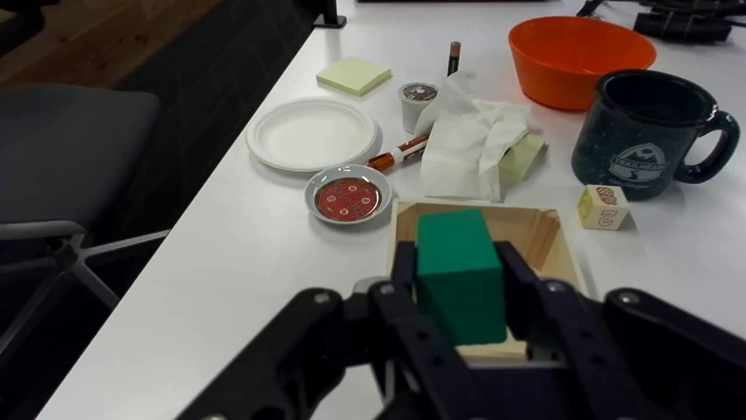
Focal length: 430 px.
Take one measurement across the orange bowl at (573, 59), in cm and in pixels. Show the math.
True size ≈ 15.8 cm
Edges: (514, 62), (648, 67)
Size in pixels = √((648 - 514)² + (67 - 62)²) = 134 px
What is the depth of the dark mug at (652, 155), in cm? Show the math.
True size ≈ 12.4 cm
Edges: (636, 200), (680, 77)
Size in pixels = √((680 - 636)² + (200 - 77)²) = 131 px
Distance = focal length · true size / size in pixels = 430 · 12.4 / 131 = 40.7 cm
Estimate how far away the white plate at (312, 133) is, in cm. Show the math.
True size ≈ 15.1 cm
Edges: (248, 146), (378, 122)
Size in pixels = √((378 - 248)² + (146 - 122)²) = 132 px
Distance = focal length · true size / size in pixels = 430 · 15.1 / 132 = 49.2 cm
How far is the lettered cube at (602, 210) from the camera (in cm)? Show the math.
True size ≈ 4.0 cm
Edges: (601, 229), (604, 186)
Size in pixels = √((604 - 601)² + (229 - 186)²) = 43 px
Distance = focal length · true size / size in pixels = 430 · 4.0 / 43 = 40.0 cm
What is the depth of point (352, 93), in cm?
57.8
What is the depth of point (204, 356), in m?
0.314
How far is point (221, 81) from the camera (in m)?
2.166
